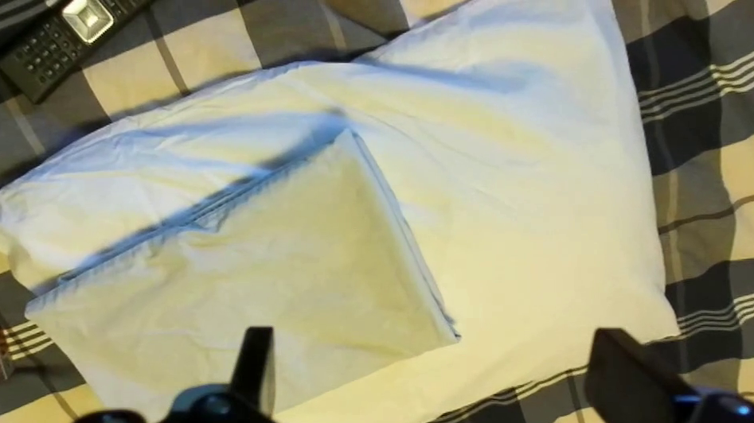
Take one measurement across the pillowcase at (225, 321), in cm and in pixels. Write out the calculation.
Real span ≈ 36.1 cm
Edge pixels: (93, 387), (409, 232)
Span in pixels = √((409 - 93)² + (387 - 232)²) = 352 px
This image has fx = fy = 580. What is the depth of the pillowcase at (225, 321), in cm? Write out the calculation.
Depth = focal length × real span / span in pixels = 580 × 36.1 / 352 = 59.5 cm
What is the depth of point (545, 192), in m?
0.56
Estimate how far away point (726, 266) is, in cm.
73.8
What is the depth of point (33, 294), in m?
0.64
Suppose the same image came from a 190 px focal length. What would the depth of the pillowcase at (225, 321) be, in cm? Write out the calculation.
Depth = focal length × real span / span in pixels = 190 × 36.1 / 352 = 19.5 cm
